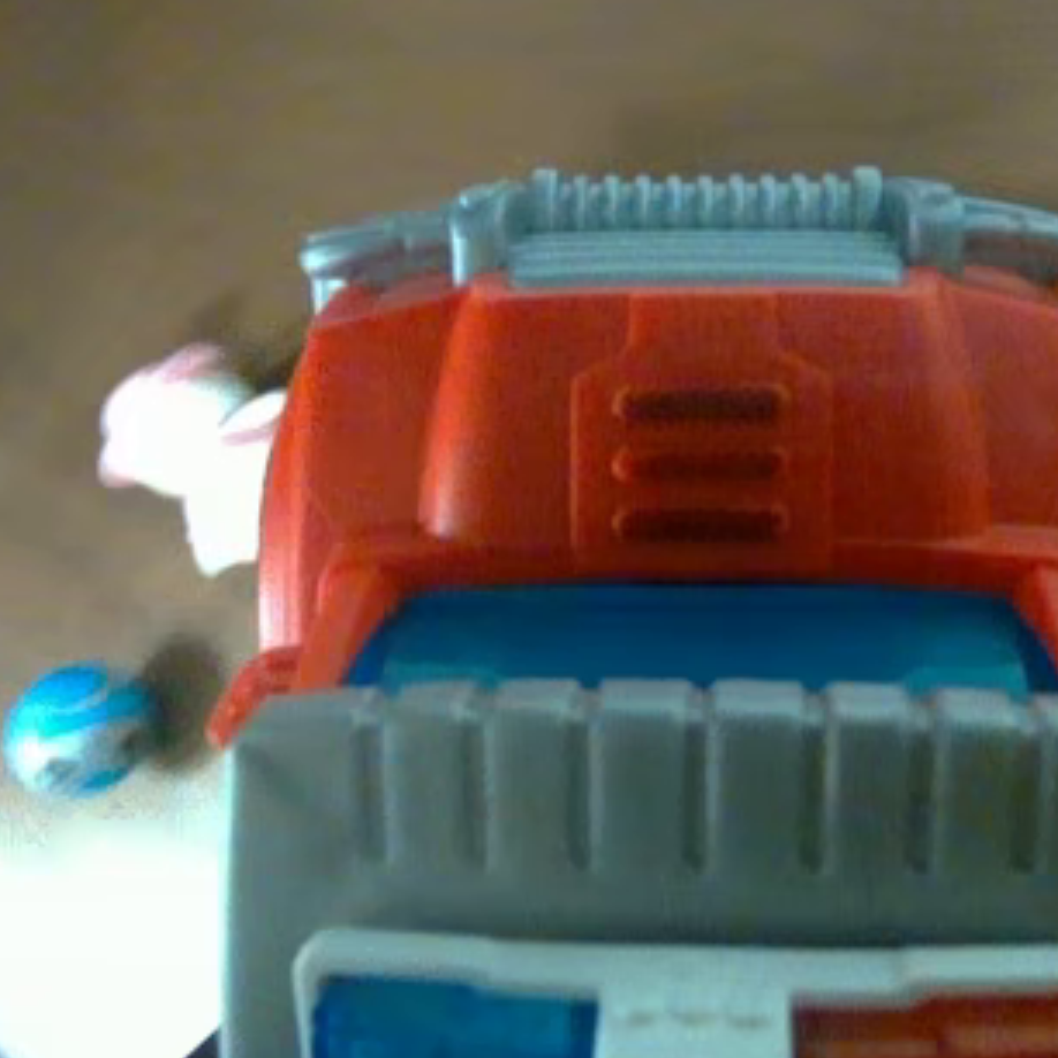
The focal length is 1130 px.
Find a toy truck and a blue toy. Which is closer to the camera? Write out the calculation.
Toy truck: at (710, 727), depth ≈ 5.9 cm
Blue toy: at (81, 731), depth ≈ 48.9 cm
Depths: 5.9 < 48.9
Closer to the camera: toy truck
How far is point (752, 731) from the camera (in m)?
0.06
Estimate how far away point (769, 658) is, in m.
0.06
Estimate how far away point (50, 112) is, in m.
0.62
